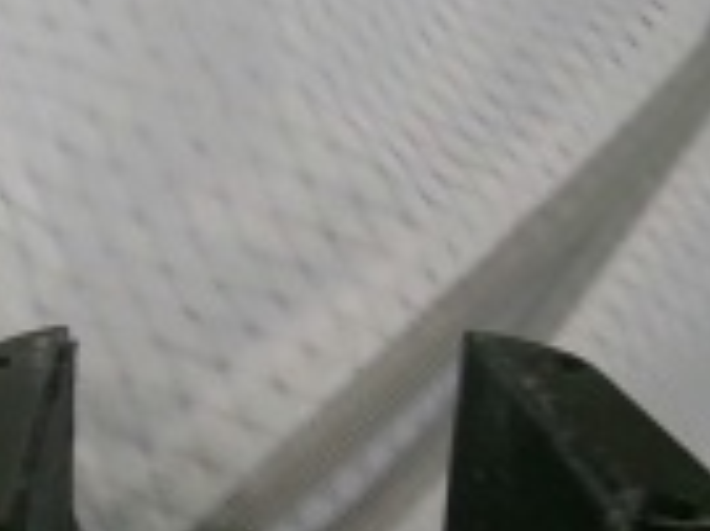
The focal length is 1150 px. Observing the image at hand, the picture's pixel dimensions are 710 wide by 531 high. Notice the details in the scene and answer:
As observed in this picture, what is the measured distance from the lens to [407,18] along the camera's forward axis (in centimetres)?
21.7

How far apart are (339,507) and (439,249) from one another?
5.1 cm

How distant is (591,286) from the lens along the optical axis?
222mm

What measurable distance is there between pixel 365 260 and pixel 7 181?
60 millimetres

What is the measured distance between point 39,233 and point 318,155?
5.3 cm

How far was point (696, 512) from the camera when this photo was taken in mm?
78

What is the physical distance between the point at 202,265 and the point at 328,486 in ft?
0.122

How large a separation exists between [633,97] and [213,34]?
100 millimetres

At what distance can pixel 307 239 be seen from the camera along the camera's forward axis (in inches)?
7.11

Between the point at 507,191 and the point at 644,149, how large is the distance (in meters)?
0.045

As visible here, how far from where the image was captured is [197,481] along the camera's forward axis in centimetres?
15.2

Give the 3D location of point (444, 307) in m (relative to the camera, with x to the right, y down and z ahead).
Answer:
(0.014, 0.007, 0.193)

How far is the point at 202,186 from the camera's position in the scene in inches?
6.77

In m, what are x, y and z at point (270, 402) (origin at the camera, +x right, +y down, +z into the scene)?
(-0.012, 0.020, 0.164)

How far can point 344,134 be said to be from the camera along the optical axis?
195mm

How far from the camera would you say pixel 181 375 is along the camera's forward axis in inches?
6.22

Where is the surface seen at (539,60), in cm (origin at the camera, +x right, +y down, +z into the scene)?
(3.4, -3.9, 23.6)

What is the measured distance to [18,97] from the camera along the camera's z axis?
15.9 cm
